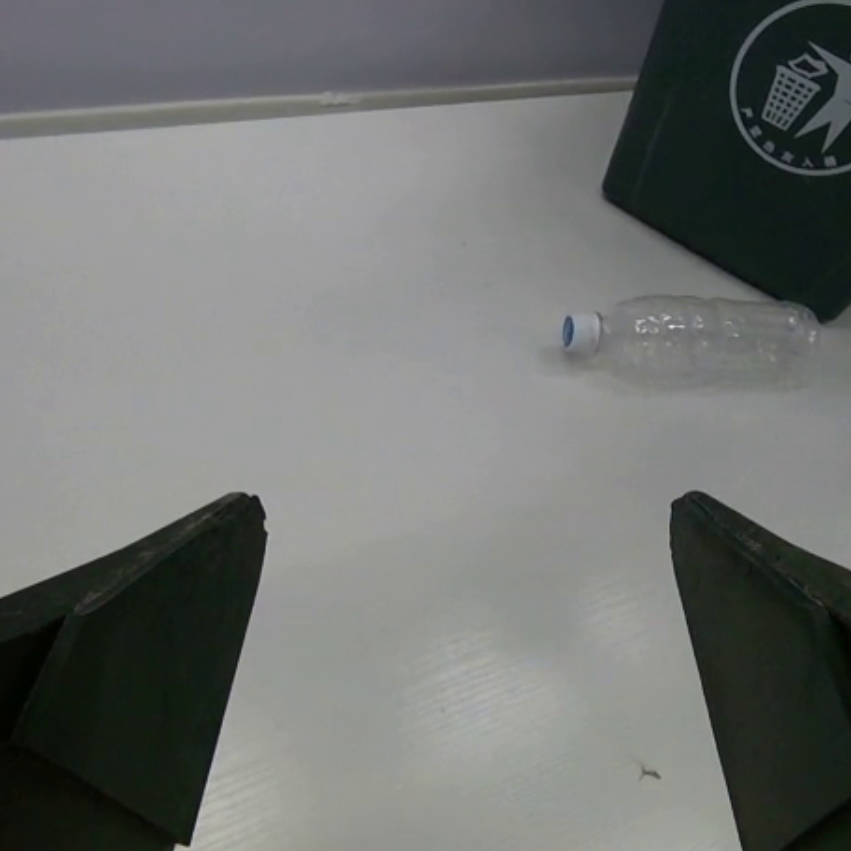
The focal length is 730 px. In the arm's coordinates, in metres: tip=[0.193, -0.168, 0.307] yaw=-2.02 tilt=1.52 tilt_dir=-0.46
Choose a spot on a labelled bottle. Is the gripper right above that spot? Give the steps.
Labelled bottle: pixel (668, 341)
Spot straight below the gripper: (367, 780)
Gap right in the image ≈ 0.197 m
Gap up in the image ≈ 0.312 m
Image right, in the arm's axes = (cos(yaw), sin(yaw)) = (cos(-2.02), sin(-2.02)) = (-0.434, -0.901)
Image up, in the arm's axes = (-sin(yaw), cos(yaw)) = (0.901, -0.434)
Move = gap right * image right + gap up * image up = 0.197 * (-0.434, -0.901) + 0.312 * (0.901, -0.434) = (0.196, -0.313) m
Goal = tip + move = (0.193, -0.168) + (0.196, -0.313) = (0.389, -0.481) m
Length of the move = sqrt(0.196^2 + (-0.313)^2) = 0.369 m
Lined up (within 0.02 m)? 0.369 >= 0.02, so no
